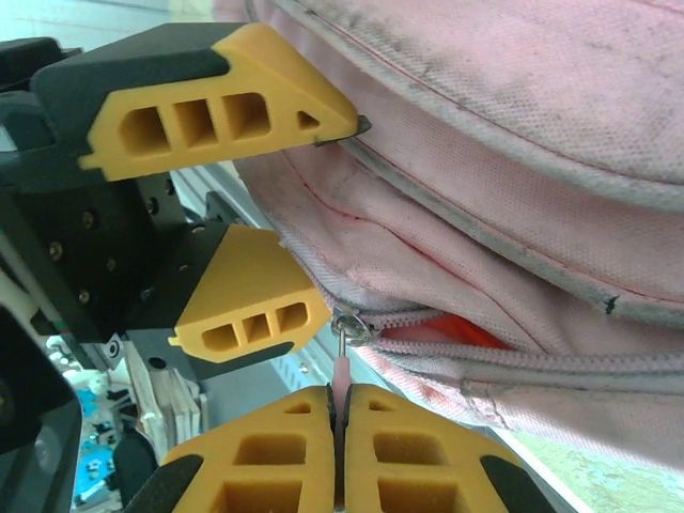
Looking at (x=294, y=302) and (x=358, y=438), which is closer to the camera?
(x=358, y=438)

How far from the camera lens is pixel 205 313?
13.5 centimetres

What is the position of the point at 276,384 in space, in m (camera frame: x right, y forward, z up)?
(-0.071, 0.437, -0.135)

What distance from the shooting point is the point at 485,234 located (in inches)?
4.03

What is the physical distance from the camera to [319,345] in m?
0.34

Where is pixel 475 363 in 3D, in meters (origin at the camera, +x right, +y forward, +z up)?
(0.032, 0.103, -0.027)

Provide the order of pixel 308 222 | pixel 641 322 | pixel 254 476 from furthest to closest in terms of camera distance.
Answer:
1. pixel 308 222
2. pixel 641 322
3. pixel 254 476

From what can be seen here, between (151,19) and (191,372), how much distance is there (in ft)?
1.80

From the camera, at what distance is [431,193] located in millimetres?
107

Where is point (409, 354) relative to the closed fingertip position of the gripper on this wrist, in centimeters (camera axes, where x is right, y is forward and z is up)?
(1.6, 1.4, 1.0)

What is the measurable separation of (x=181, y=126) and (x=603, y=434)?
0.387 ft

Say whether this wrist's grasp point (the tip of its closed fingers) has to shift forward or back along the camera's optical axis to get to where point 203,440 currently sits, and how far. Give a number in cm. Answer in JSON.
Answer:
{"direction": "back", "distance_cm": 2.6}

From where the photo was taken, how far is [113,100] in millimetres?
92

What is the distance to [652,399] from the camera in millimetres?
89

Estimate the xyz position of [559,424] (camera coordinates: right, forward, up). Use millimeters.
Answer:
(50, 96, -40)

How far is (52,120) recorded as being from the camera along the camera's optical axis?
92 mm

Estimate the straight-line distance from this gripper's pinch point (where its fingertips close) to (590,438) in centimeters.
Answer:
5.6

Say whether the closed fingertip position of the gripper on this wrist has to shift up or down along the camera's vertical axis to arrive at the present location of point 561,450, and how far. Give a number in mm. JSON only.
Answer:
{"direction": "down", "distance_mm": 51}

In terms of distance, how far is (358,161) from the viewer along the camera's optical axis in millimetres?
117

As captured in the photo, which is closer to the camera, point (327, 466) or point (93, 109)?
point (327, 466)

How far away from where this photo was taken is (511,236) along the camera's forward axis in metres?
0.10

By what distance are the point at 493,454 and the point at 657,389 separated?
50mm

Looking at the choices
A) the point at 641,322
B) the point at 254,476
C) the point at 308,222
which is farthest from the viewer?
the point at 308,222

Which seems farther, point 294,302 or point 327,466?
point 294,302

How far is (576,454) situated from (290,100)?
0.606 ft

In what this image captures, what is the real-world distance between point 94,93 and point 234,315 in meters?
0.07

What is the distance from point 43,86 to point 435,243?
0.10m
